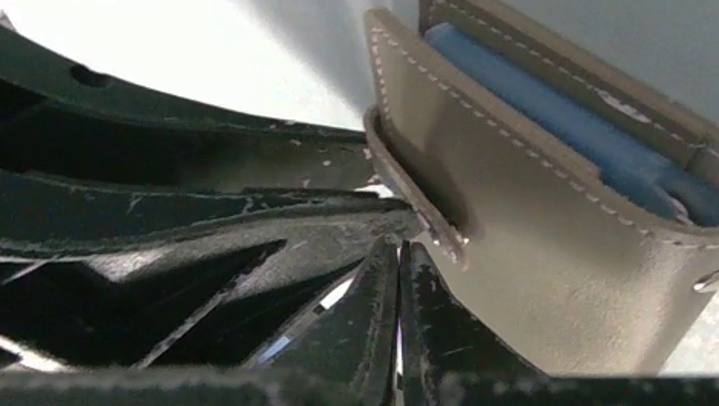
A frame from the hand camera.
**Question:** From the camera, how far is the point at (25, 198) (cm)? Tell me briefly.
**Answer:** Somewhere near 12.7 centimeters.

**Question:** What's the camera's distance to the point at (336, 245) (cm)? Tell me briefly.
**Answer:** 15.9 centimeters or so.

**Question:** how much behind the point at (120, 403) is the point at (417, 314)
(Unit: cm) Answer in a sentence.
**Answer:** The point at (417, 314) is 6.4 centimeters farther back.

